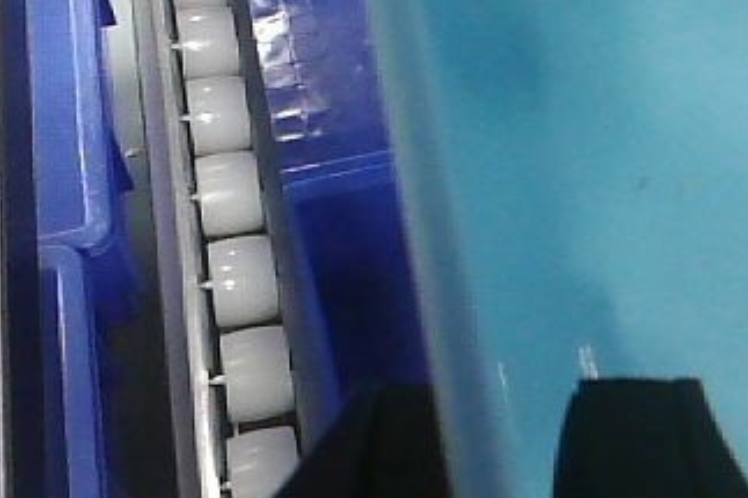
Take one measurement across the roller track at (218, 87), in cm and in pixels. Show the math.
Real size ≈ 3.9 cm
Endpoints: (161, 93), (260, 84)
Apparent size = √((260 - 161)² + (93 - 84)²) = 99 px
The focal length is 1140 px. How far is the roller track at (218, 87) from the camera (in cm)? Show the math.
Depth = focal length · real size / apparent size = 1140 · 3.9 / 99 = 44.9 cm
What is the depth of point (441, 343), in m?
0.104
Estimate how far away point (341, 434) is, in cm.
10.0
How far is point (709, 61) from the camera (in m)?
0.214
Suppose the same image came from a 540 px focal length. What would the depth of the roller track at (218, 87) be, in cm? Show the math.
Depth = focal length · real size / apparent size = 540 · 3.9 / 99 = 21.3 cm
